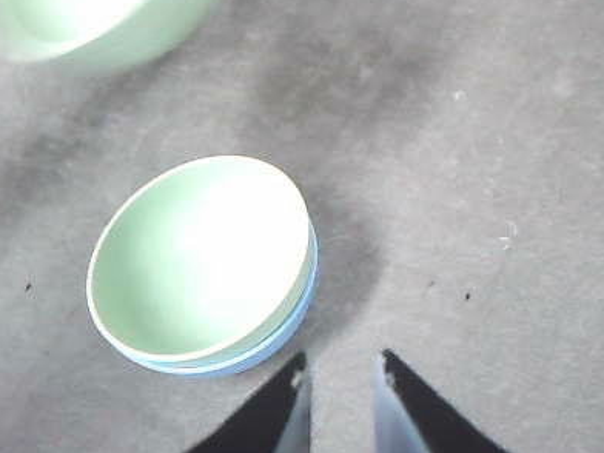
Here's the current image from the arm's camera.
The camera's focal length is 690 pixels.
depth reading for the spot at pixel (389, 298): 43.9cm.
camera range to the spot at pixel (42, 412): 44.4cm.
the spot at pixel (157, 373) distance from the spot at pixel (148, 125): 20.9cm.
